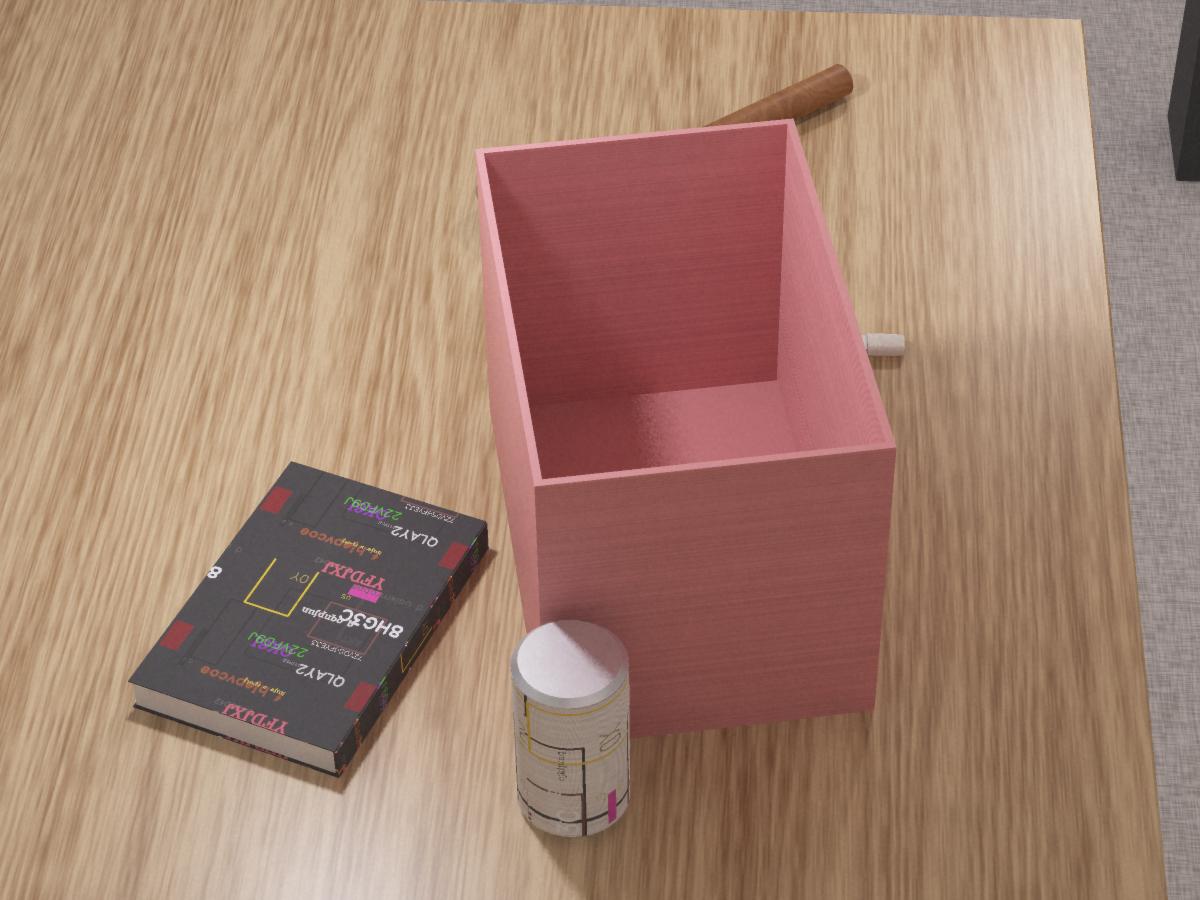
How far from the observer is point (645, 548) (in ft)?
5.092

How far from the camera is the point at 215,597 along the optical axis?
171.8cm

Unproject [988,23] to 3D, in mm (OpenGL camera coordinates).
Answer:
(305, 335, -2185)

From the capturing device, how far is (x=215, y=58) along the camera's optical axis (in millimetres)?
2165

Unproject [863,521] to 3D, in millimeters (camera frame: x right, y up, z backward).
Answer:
(148, -40, -1561)

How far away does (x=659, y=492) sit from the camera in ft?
4.996

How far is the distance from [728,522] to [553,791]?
0.185m

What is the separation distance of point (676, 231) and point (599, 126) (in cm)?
33.4

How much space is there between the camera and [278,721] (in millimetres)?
1645

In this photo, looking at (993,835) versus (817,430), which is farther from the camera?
(817,430)

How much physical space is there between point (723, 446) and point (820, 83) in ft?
1.248

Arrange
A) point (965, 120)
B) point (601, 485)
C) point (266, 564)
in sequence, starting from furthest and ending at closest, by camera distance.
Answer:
1. point (965, 120)
2. point (266, 564)
3. point (601, 485)

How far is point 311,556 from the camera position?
5.717 feet

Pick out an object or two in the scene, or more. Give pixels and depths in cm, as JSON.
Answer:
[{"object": "book", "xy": [311, 618], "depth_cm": 170.5}]

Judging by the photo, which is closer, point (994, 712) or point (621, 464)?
point (994, 712)

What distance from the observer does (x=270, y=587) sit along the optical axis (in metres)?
1.724

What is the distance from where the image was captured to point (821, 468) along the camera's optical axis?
1.528m

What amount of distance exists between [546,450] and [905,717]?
319 mm
